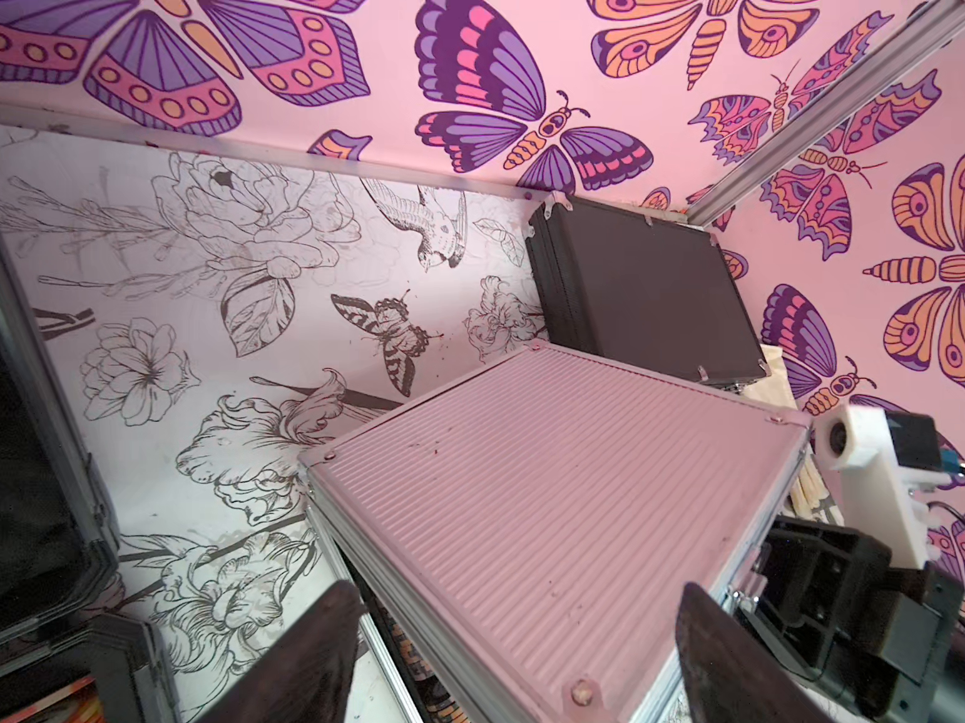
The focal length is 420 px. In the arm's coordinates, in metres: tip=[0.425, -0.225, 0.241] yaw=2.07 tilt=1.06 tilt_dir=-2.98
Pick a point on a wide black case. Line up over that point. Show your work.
Wide black case: pixel (641, 301)
Going straight down, the gripper lands at: (422, 609)
Gap right in the image ≈ 0.236 m
Gap up in the image ≈ 0.269 m
Image right, in the arm's axes = (cos(yaw), sin(yaw)) = (cos(2.07), sin(2.07)) = (-0.479, 0.878)
Image up, in the arm's axes = (-sin(yaw), cos(yaw)) = (-0.878, -0.479)
Move = gap right × image right + gap up × image up = 0.236 × (-0.479, 0.878) + 0.269 × (-0.878, -0.479) = (-0.349, 0.078) m
New position = tip + move = (0.425, -0.225) + (-0.349, 0.078) = (0.076, -0.147) m
Distance to move = √((-0.349)² + 0.078²) = 0.358 m
Lined up to begin with (within 0.02 m)? 0.358 ≥ 0.02, so no
